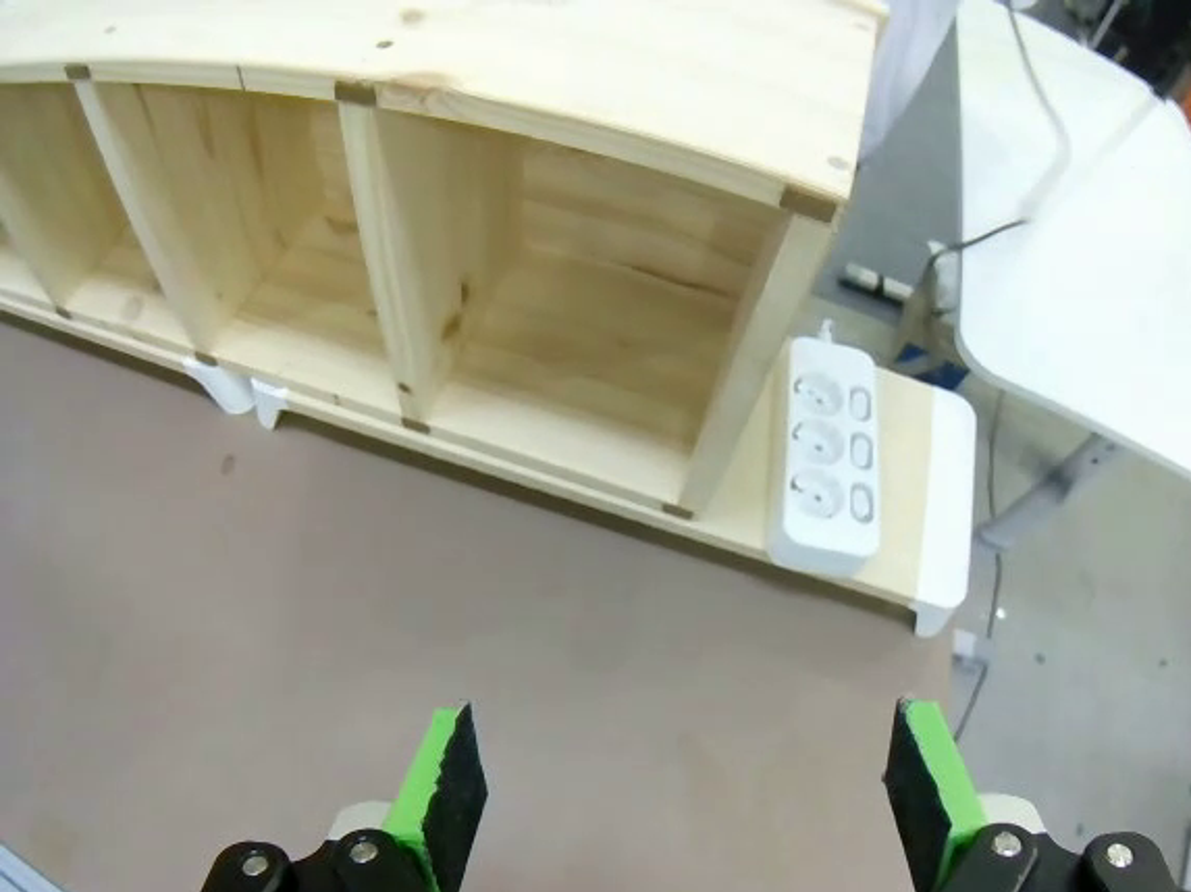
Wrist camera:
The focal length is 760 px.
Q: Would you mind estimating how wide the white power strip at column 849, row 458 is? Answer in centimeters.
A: 7.1 cm
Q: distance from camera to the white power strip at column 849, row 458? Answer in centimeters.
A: Estimated at 51.5 cm.
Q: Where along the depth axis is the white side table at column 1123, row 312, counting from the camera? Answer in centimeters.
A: 83.0 cm.
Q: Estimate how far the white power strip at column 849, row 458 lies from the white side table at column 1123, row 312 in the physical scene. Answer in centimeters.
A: Looks like 60.3 cm.
